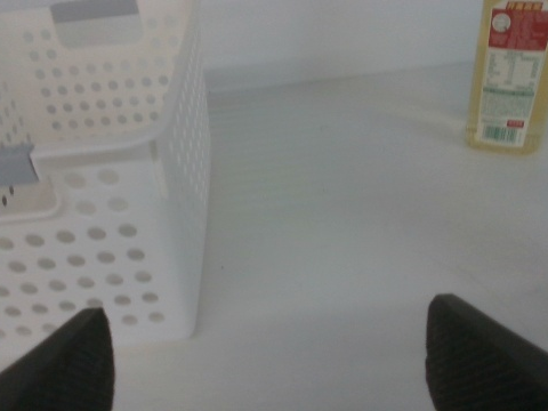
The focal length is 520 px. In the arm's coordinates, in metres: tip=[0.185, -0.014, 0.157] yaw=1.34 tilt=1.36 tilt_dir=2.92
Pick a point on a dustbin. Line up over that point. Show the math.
Dustbin: pixel (122, 171)
Going straight down, the gripper lands: below the picture
Error right in the picture ≈ -0.064 m
Error up in the picture ≈ 0.116 m
Picture right, in the arm's axes = (cos(yaw), sin(yaw)) = (cos(1.34), sin(1.34)) = (0.229, 0.973)
Picture up, in the arm's axes = (-sin(yaw), cos(yaw)) = (-0.973, 0.229)
Move = error right × picture right + error up × picture up = -0.064 × (0.229, 0.973) + 0.116 × (-0.973, 0.229) = (-0.128, -0.036) m
Goal = tip + move = (0.185, -0.014) + (-0.128, -0.036) = (0.057, -0.050) m
Length of the move = √((-0.128)² + (-0.036)²) = 0.133 m
Lined up to begin with (within 0.02 m)? 0.133 ≥ 0.02, so no
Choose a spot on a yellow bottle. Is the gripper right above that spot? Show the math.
Yellow bottle: pixel (515, 73)
Going straight down, the gripper lands: below the picture
Error right in the picture ≈ 0.192 m
Error up in the picture ≈ 0.306 m
Picture right, in the arm's axes = (cos(yaw), sin(yaw)) = (cos(1.34), sin(1.34)) = (0.229, 0.973)
Picture up, in the arm's axes = (-sin(yaw), cos(yaw)) = (-0.973, 0.229)
Move = error right × picture right + error up × picture up = 0.192 × (0.229, 0.973) + 0.306 × (-0.973, 0.229) = (-0.254, 0.257) m
Goal = tip + move = (0.185, -0.014) + (-0.254, 0.257) = (-0.069, 0.243) m
Length of the move = √((-0.254)² + 0.257²) = 0.361 m
Lined up (within 0.02 m)? 0.361 ≥ 0.02, so no
